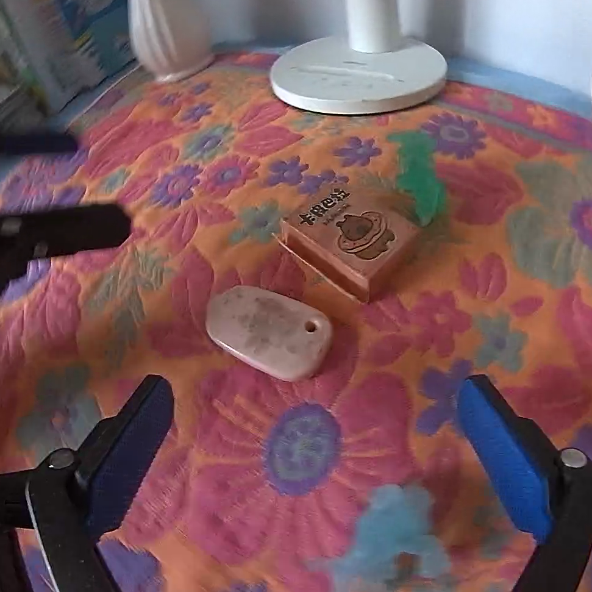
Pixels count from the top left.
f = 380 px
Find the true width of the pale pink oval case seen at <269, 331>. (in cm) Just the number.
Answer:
3.4
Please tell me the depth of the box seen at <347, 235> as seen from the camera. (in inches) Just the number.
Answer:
6.6
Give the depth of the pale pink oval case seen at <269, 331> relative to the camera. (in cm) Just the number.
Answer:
15.5
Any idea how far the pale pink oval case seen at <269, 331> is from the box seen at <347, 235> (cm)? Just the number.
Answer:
5.5
